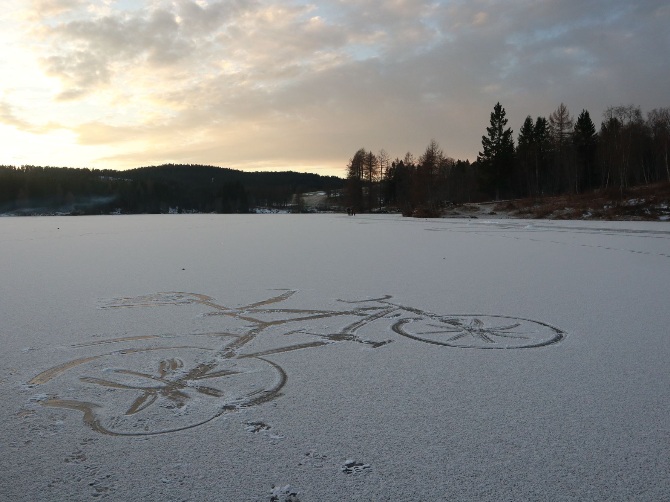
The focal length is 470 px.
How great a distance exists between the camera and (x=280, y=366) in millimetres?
3197

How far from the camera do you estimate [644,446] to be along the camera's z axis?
2149mm

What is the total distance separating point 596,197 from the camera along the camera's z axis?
3650cm

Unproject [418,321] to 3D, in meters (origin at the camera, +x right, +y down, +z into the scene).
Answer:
(0.80, 0.67, 4.49)

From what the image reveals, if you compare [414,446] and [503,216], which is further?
[503,216]

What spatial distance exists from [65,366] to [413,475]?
2470 mm

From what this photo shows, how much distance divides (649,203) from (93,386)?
3644 cm

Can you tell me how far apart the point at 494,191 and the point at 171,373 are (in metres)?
66.0

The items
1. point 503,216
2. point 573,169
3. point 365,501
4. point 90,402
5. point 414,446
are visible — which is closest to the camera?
point 365,501

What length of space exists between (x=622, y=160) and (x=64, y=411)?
168 ft

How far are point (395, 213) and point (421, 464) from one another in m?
64.6

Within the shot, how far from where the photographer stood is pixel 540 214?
122 ft

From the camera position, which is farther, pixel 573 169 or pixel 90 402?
pixel 573 169

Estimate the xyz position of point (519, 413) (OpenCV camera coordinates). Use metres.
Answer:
(0.97, 0.86, 2.49)

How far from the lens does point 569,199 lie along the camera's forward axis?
39272 mm

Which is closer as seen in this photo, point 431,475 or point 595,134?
point 431,475

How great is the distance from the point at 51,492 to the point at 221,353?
1.69m

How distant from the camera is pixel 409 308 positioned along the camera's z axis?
16.5 feet

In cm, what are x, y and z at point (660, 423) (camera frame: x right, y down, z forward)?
(162, 86, 237)

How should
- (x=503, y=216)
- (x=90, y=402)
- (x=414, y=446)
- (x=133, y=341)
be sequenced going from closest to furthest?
(x=414, y=446), (x=90, y=402), (x=133, y=341), (x=503, y=216)

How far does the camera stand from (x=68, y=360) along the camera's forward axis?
326 cm

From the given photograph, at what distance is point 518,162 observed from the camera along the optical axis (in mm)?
61856

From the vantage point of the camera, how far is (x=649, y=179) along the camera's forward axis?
176 feet
